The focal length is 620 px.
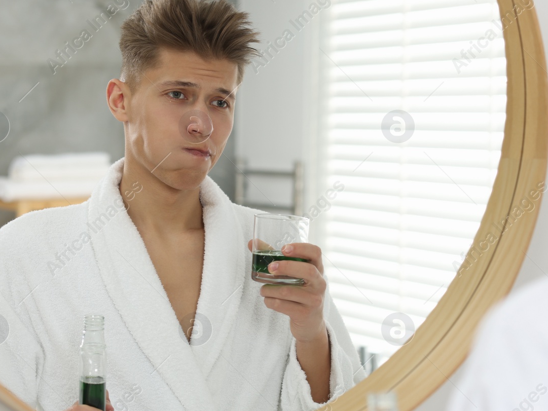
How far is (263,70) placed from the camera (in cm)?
139

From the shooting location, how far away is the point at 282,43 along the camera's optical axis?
1.35 m

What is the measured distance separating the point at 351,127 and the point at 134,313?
822 mm

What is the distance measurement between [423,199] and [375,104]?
0.77 ft

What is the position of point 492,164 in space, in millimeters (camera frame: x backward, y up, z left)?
(-1180, 78, -417)

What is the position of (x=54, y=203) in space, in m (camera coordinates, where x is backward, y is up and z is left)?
(-1.16, 0.00, 0.40)

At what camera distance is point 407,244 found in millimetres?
1317

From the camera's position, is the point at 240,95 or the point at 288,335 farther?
the point at 240,95

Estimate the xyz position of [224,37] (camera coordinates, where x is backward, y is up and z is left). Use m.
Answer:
(-0.80, 0.21, 0.06)

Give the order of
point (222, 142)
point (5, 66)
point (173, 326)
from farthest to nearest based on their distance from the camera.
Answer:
point (5, 66) → point (222, 142) → point (173, 326)

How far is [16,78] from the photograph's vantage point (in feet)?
4.06

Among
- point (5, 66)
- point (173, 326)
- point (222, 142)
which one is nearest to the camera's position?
point (173, 326)

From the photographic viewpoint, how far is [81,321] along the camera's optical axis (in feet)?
2.26

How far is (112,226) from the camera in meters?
0.75

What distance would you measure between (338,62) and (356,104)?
0.10m

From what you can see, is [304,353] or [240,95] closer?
[304,353]

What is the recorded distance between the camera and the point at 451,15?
122cm

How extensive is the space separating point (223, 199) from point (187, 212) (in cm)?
6

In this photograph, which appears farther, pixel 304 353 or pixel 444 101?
pixel 444 101

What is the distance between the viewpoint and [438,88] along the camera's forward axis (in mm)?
1258

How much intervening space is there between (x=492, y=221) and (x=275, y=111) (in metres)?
0.88

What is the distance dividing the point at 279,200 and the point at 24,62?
59cm

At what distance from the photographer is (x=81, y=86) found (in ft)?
4.17
